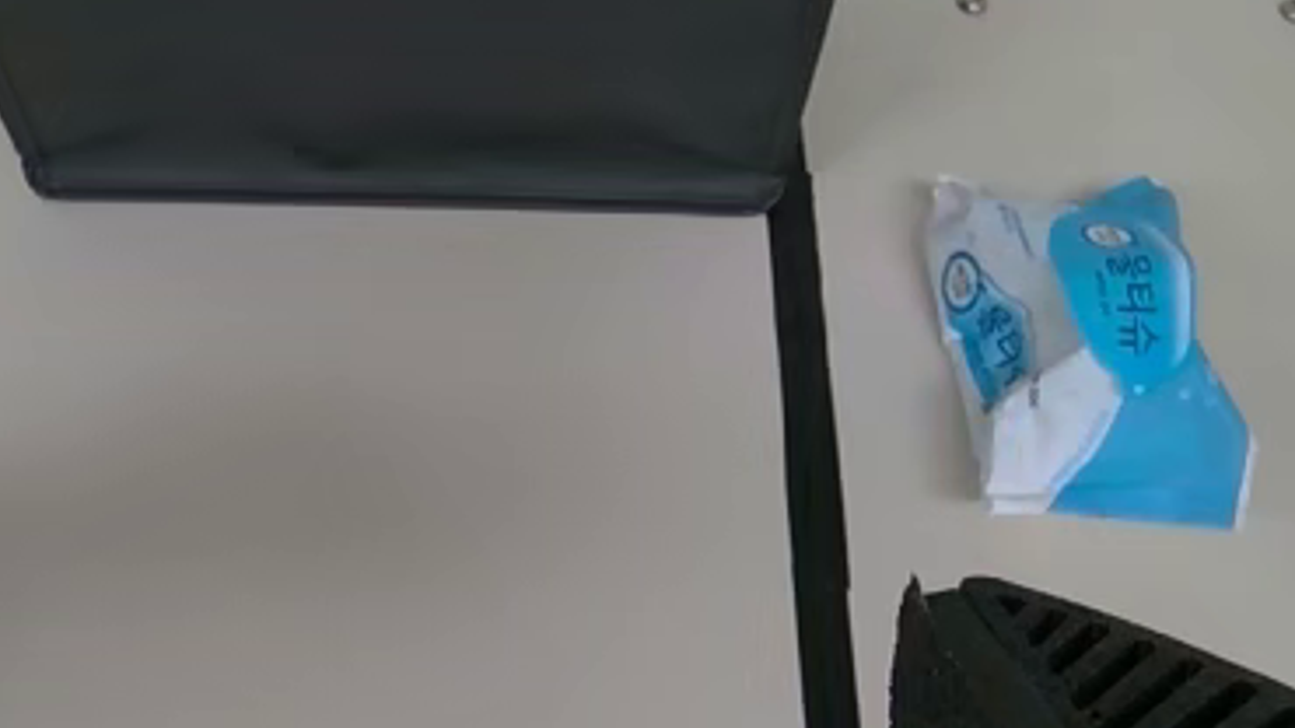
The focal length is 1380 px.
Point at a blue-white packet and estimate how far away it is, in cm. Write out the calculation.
Location: (1097, 404)
Edge pixels: (1050, 205), (1130, 517)
Apparent span = √((1130 − 1050)² + (517 − 205)²) = 322 px
Physical span ≈ 11.1 cm
Distance from the camera = focal length × physical span / apparent span = 1380 × 11.1 / 322 = 47.6 cm
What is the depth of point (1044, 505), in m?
0.47
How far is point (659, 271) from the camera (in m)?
0.53
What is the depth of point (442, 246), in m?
0.53
